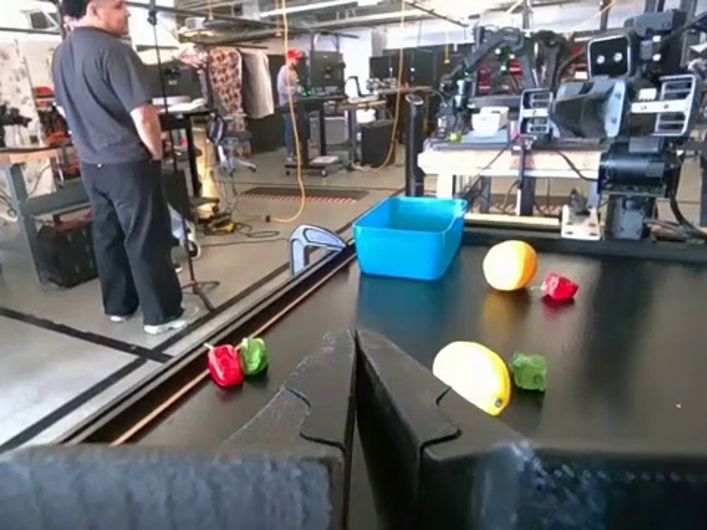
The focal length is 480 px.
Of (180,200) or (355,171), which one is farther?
(355,171)

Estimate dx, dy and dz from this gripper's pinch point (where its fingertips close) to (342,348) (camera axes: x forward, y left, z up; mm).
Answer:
(-19, 3, 4)

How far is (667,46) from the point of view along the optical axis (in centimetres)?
55.1

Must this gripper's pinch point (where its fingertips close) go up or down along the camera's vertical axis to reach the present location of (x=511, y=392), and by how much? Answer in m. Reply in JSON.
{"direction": "down", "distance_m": 0.079}

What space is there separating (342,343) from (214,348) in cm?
33.9

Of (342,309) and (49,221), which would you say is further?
(49,221)

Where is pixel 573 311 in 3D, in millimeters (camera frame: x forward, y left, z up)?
(511, -226, -48)

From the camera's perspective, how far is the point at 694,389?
14.97 inches

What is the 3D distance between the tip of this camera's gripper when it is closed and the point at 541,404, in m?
0.303

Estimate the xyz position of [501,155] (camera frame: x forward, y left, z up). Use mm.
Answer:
(1686, -503, 377)

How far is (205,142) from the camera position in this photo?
4046mm

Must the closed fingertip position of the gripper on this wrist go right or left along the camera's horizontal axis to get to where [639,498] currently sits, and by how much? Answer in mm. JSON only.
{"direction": "right", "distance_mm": 20}

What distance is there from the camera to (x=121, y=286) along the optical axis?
223.5 cm

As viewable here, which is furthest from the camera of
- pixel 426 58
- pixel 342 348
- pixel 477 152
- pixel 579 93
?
pixel 426 58

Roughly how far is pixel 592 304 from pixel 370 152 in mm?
4542

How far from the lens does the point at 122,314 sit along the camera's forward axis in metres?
2.291

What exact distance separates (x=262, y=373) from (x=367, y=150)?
15.332 feet

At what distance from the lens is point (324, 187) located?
4.609 m

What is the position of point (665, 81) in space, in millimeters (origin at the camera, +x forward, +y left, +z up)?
(488, -302, 179)

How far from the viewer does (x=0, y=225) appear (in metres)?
3.292

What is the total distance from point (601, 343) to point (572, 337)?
0.079 feet

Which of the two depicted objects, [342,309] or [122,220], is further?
[122,220]

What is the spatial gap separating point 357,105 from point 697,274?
13.768 feet

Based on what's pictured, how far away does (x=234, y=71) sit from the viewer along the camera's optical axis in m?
4.293

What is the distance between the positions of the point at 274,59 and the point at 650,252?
14.633ft

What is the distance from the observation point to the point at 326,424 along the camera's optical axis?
63 millimetres

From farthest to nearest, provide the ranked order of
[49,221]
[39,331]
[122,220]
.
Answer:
[49,221] → [39,331] → [122,220]
